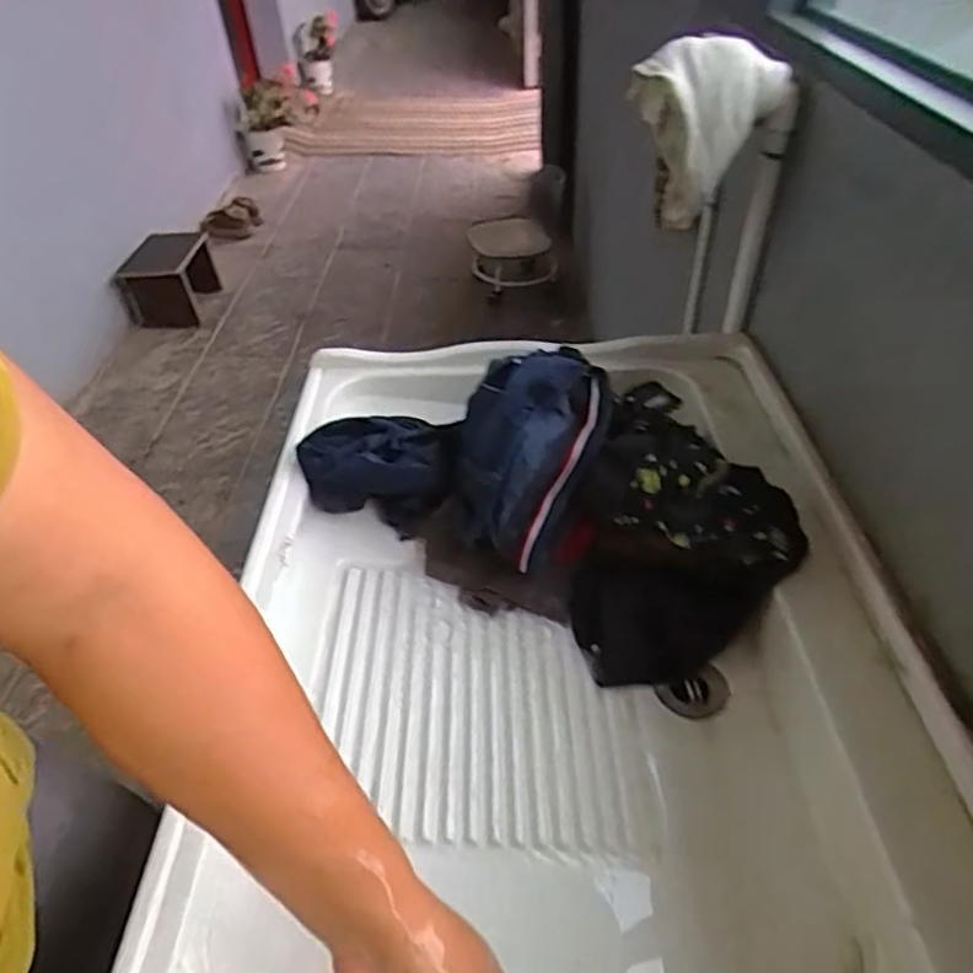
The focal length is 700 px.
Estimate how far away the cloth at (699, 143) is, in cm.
73.8
